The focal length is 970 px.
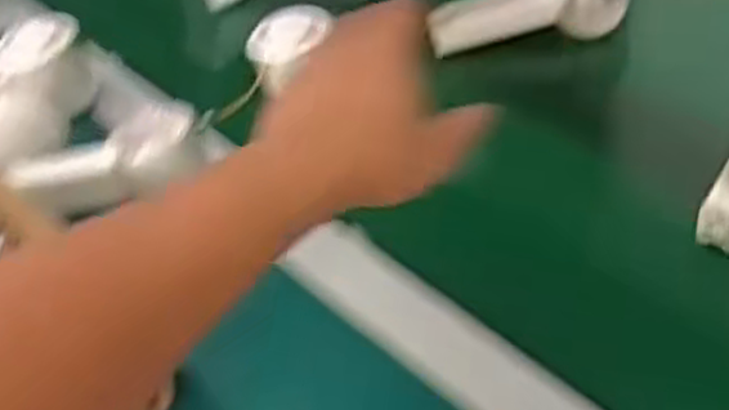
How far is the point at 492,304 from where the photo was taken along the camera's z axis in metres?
0.70

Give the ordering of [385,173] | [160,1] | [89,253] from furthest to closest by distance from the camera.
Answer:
[160,1] → [385,173] → [89,253]

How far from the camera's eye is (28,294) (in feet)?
1.00

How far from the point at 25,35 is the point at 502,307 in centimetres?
40.3

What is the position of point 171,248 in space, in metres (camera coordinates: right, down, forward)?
(-0.065, 0.015, 0.345)

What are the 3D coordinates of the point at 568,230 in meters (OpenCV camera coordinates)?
(0.149, 0.018, 0.694)

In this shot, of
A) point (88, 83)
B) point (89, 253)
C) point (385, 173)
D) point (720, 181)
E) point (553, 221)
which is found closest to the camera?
point (89, 253)

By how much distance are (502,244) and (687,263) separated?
133mm

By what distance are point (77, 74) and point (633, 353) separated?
463 mm

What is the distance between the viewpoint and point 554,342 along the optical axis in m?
0.69

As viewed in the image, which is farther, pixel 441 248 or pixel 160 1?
pixel 160 1

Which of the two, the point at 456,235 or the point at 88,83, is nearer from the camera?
the point at 456,235

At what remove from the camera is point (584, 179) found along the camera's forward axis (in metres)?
0.71

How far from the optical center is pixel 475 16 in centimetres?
73.7

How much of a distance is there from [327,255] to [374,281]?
4.0 centimetres

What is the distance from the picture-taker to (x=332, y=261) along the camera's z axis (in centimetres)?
59.9

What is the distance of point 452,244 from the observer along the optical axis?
70.8 cm

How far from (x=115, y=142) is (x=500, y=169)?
0.887 ft

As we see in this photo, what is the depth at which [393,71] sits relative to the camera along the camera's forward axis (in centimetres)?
43.2

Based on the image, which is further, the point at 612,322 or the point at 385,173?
the point at 612,322

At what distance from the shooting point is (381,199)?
1.399 feet

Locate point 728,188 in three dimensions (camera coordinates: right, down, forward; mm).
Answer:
(211, -10, 539)

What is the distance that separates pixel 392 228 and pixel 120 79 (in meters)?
0.26
